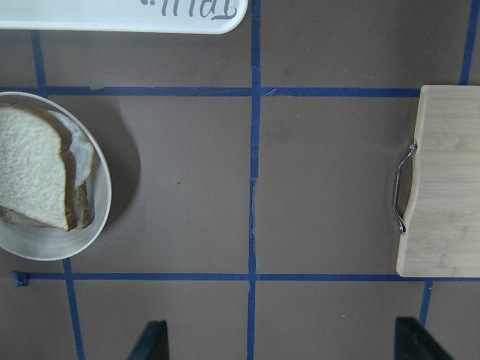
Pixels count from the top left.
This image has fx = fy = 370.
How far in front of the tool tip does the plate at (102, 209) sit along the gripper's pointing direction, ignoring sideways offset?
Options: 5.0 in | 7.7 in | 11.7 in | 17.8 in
11.7 in

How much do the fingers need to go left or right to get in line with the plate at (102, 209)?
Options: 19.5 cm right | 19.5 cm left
19.5 cm left

